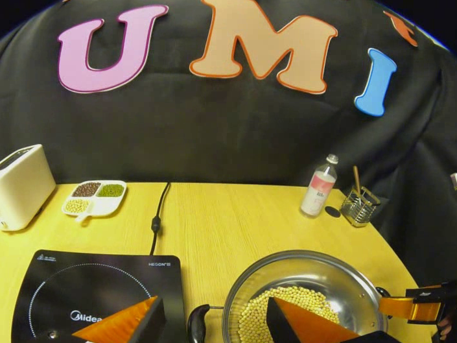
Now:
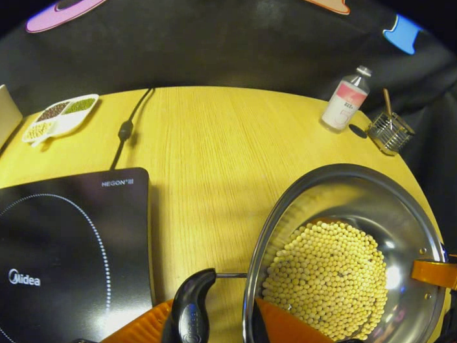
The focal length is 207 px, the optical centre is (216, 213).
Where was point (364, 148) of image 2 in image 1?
[336, 227]
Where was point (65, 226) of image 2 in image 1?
[123, 290]
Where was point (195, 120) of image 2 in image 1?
[204, 216]
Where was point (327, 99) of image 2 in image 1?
[306, 186]
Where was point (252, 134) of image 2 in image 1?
[246, 228]
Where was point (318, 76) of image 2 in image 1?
[299, 165]
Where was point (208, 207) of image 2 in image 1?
[217, 283]
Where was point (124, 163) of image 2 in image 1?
[157, 250]
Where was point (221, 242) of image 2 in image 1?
hidden
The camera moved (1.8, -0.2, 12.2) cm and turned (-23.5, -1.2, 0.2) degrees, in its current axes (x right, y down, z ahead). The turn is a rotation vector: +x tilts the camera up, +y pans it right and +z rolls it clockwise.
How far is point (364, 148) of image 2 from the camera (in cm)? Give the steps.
Same point in image 1: (336, 227)
Lens distortion: too large to triangulate
Depth ~ 36.1 cm
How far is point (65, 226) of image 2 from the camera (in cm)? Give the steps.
Same point in image 1: (123, 290)
Lens distortion: too large to triangulate
Depth ~ 15.6 cm
